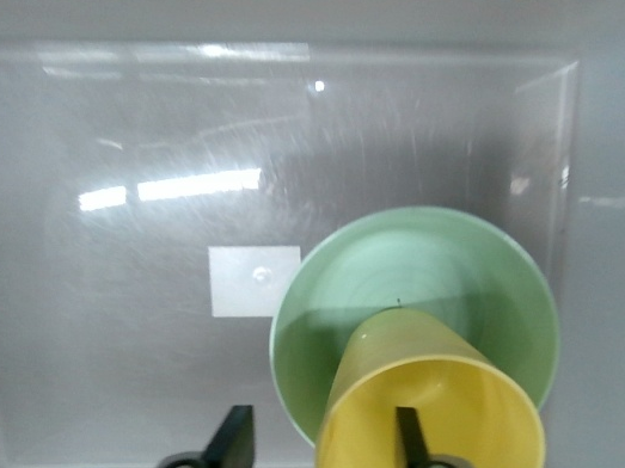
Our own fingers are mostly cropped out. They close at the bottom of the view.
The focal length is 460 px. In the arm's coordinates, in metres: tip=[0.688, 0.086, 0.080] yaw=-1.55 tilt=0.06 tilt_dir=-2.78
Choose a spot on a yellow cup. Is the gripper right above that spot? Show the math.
Yellow cup: pixel (404, 359)
Going straight down, the gripper lands at: (322, 449)
Gap right in the picture ≈ 0.028 m
Gap up in the picture ≈ 0.037 m
Picture right, in the arm's axes = (cos(yaw), sin(yaw)) = (cos(-1.55), sin(-1.55)) = (0.021, -1.000)
Picture up, in the arm's axes = (-sin(yaw), cos(yaw)) = (1.000, 0.021)
Move = gap right * picture right + gap up * picture up = 0.028 * (0.021, -1.000) + 0.037 * (1.000, 0.021) = (0.038, -0.027) m
Target = tip + move = (0.688, 0.086) + (0.038, -0.027) = (0.726, 0.059) m
Distance to move = sqrt(0.038^2 + (-0.027)^2) = 0.047 m
Lined up (within 0.02 m)? 0.047 >= 0.02, so no
